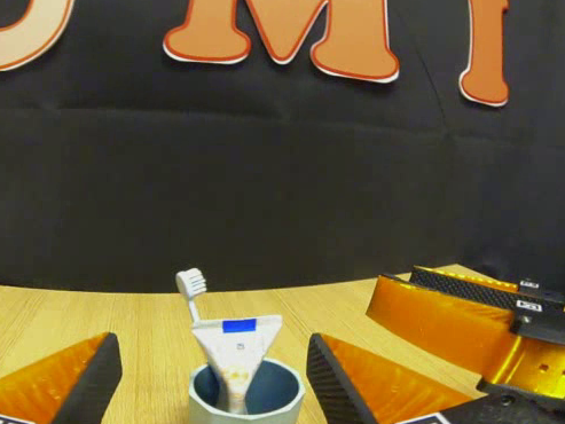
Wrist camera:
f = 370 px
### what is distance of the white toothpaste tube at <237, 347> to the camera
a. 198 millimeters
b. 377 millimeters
a.

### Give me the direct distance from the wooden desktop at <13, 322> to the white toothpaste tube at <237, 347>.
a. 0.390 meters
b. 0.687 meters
a.

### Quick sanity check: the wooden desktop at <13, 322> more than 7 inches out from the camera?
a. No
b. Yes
b.

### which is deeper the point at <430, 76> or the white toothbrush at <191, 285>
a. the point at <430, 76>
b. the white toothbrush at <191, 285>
a.

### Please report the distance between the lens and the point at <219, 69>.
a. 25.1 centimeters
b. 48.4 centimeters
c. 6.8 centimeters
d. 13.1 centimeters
b.

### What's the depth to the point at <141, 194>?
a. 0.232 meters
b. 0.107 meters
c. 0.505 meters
c.

